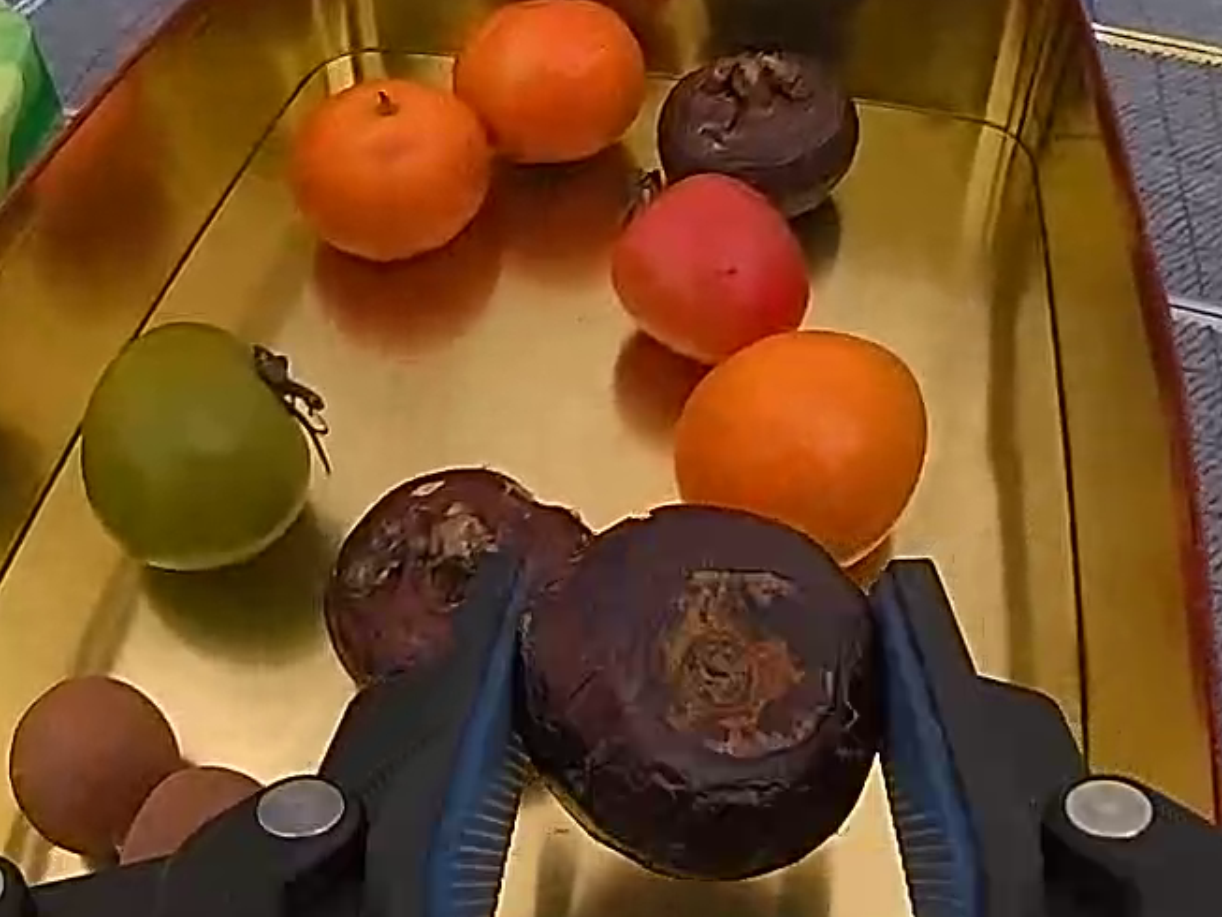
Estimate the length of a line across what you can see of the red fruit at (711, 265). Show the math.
Physical size ≈ 3.2 cm
Edge pixels: (622, 304), (791, 231)
Apparent size = √((791 - 622)² + (304 - 231)²) = 184 px
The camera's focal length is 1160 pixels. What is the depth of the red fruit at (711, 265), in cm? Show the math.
Distance = focal length · physical size / apparent size = 1160 · 3.2 / 184 = 20.2 cm
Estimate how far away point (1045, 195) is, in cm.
23.1
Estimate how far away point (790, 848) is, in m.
0.100
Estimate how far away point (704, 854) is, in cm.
9.8
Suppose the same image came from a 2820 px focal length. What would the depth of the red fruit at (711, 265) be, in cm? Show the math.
Distance = focal length · physical size / apparent size = 2820 · 3.2 / 184 = 49.0 cm
